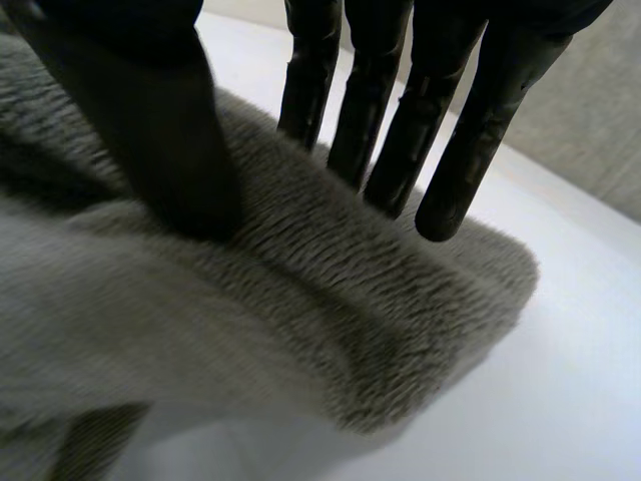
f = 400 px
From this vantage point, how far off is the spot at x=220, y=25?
58.3 cm

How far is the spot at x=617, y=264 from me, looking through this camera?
34.9 cm

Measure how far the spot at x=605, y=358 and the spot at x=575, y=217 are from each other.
21.6 cm

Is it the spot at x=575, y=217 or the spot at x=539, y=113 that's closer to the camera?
the spot at x=575, y=217

